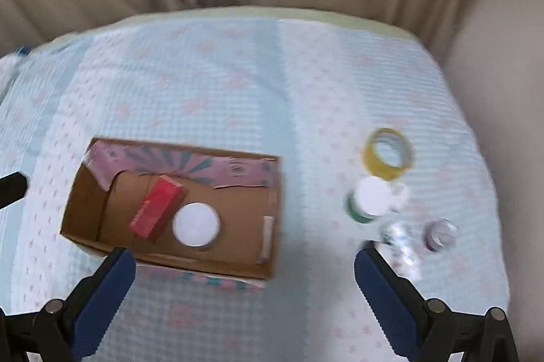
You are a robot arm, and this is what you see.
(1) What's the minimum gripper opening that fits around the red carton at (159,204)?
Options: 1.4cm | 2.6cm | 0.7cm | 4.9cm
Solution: 4.9cm
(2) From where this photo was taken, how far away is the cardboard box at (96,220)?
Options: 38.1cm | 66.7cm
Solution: 38.1cm
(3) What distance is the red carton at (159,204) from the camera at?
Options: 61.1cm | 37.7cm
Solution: 37.7cm
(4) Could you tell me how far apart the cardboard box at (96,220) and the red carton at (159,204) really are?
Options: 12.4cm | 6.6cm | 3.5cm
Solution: 12.4cm
